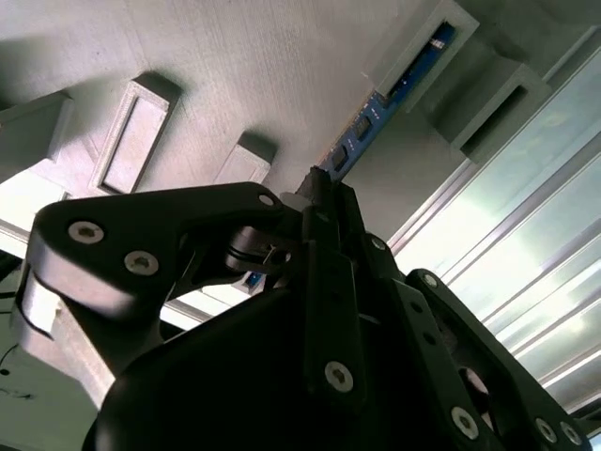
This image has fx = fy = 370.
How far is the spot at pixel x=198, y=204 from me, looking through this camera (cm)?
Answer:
Approximately 9.5cm.
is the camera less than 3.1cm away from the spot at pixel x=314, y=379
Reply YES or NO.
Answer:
NO
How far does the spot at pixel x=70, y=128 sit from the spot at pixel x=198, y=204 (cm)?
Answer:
My estimate is 11.0cm.
